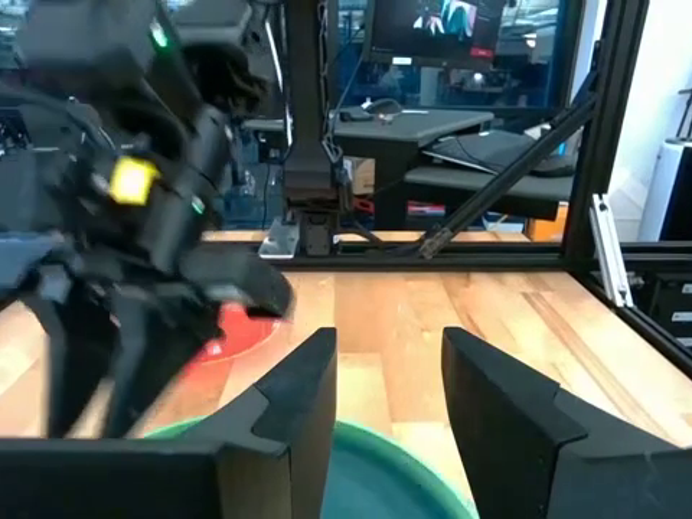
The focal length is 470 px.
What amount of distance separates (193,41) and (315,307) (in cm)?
33.1

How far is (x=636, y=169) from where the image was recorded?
3376 mm

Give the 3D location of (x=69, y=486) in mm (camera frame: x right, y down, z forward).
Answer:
(-22, 18, 36)

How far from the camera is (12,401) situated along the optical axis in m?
0.37

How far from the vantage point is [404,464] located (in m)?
0.26

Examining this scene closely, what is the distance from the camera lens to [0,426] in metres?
0.35

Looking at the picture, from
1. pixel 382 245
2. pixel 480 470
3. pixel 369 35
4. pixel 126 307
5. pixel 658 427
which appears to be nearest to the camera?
pixel 480 470

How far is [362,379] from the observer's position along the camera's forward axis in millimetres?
412

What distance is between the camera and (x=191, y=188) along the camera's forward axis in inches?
9.90

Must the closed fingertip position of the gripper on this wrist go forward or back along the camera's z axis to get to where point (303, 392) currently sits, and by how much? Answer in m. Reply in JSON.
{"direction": "back", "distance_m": 0.037}

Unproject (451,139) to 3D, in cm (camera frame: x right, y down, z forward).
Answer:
(23.7, -26.9, 104.7)

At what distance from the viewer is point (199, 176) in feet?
0.85

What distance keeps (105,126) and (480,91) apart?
3686 mm

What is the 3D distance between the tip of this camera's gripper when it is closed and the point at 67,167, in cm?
18.5

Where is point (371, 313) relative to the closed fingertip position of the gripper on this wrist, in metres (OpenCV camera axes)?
(0.019, 0.041, 0.416)

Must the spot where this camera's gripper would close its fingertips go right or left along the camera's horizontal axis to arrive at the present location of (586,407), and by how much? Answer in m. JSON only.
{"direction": "right", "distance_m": 0.026}

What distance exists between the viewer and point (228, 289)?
0.22 meters

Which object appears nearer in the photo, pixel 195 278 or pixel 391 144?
pixel 195 278

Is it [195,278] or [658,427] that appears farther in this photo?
[658,427]

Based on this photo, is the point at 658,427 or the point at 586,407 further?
the point at 658,427

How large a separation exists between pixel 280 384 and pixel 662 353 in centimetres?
52.0

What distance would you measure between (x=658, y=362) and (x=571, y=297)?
0.14 meters

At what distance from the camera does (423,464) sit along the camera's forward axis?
0.836ft

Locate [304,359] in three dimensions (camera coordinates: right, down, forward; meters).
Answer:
(-0.008, 0.018, 0.086)

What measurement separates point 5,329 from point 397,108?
1047 millimetres

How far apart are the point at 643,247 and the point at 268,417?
764 millimetres

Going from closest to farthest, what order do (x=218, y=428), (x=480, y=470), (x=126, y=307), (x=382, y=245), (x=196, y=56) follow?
(x=218, y=428) → (x=480, y=470) → (x=126, y=307) → (x=196, y=56) → (x=382, y=245)
